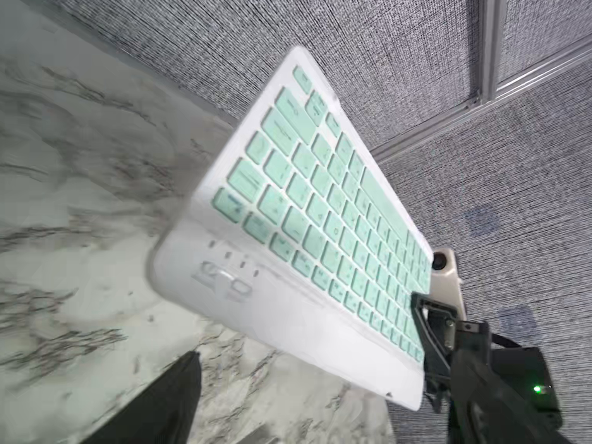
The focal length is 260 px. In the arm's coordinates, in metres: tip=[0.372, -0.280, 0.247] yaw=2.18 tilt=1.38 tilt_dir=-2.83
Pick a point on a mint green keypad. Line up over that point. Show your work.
Mint green keypad: pixel (324, 228)
Where the gripper would land: (50, 419)
Offset right in the image ~ 0.014 m
Offset up in the image ~ 0.074 m
Image right, in the arm's axes = (cos(yaw), sin(yaw)) = (cos(2.18), sin(2.18)) = (-0.572, 0.820)
Image up, in the arm's axes = (-sin(yaw), cos(yaw)) = (-0.820, -0.572)
Move = offset right * image right + offset up * image up = 0.014 * (-0.572, 0.820) + 0.074 * (-0.820, -0.572) = (-0.069, -0.031) m
Target = tip + move = (0.372, -0.280) + (-0.069, -0.031) = (0.303, -0.311) m
Length of the move = sqrt((-0.069)**2 + (-0.031)**2) = 0.076 m
Lined up to begin with (within 0.02 m)? 0.076 >= 0.02, so no
